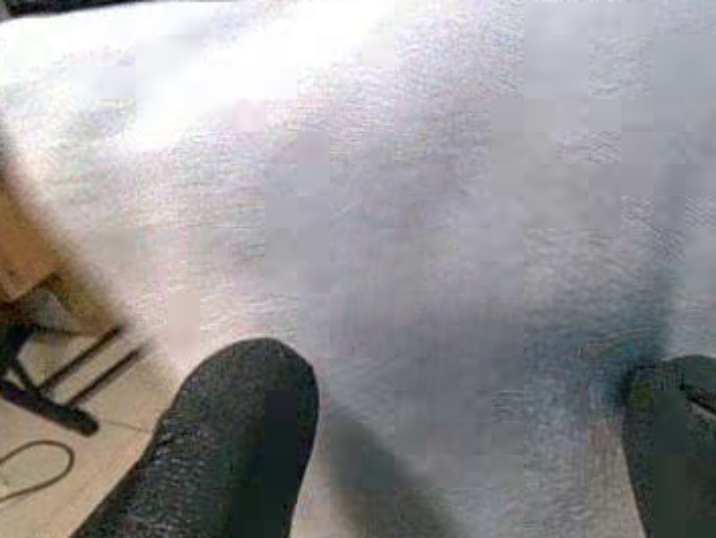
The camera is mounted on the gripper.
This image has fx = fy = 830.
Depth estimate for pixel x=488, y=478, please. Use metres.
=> About 0.110 metres from the camera.
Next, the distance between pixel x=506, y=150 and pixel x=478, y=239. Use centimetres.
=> roughly 1.3 centimetres
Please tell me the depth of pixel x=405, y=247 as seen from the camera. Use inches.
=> Pixel x=405, y=247 sits about 4.3 inches away.
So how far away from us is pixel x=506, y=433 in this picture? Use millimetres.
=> I'd say 111 millimetres.
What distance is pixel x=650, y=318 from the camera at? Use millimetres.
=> 112 millimetres or so.
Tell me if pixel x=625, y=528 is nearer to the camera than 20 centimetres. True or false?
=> True.
